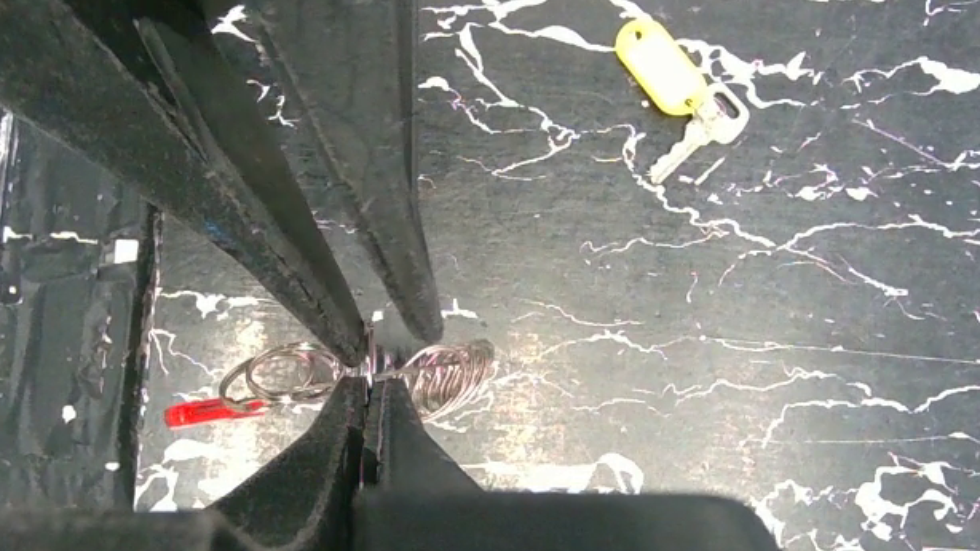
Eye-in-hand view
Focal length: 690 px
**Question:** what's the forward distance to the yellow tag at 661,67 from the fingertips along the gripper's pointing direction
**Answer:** Around 7.4 inches.

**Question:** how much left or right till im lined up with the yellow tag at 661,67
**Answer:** 4.8 inches right.

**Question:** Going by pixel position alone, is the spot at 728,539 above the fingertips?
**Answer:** No.

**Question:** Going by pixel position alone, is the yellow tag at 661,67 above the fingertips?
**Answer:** Yes.

